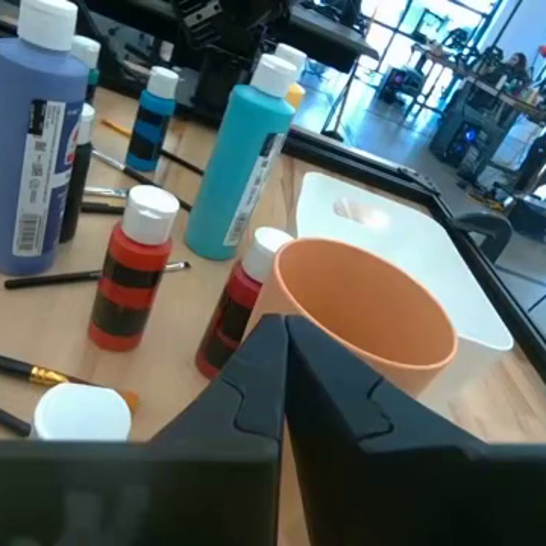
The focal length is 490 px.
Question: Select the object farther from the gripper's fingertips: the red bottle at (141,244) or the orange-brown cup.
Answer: the red bottle

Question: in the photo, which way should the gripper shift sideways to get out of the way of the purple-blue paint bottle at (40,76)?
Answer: right

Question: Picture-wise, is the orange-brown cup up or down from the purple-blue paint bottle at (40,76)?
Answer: down

